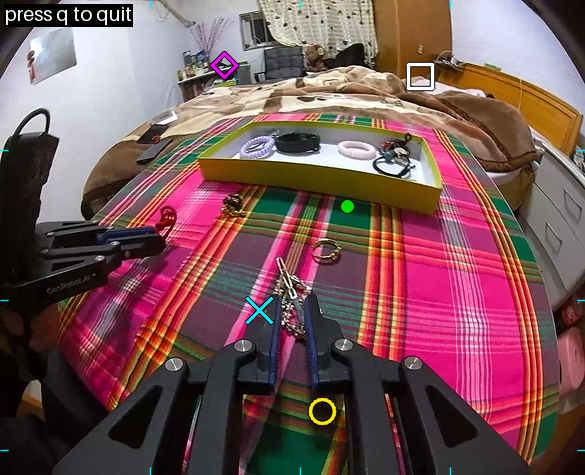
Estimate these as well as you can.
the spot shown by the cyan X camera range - 145 mm.
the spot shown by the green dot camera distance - 211 mm.
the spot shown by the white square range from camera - 1291 mm.
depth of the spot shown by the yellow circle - 96 mm.
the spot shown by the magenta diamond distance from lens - 1896 mm.
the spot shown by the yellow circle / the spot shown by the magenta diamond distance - 2927 mm.
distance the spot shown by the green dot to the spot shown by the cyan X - 130 mm.
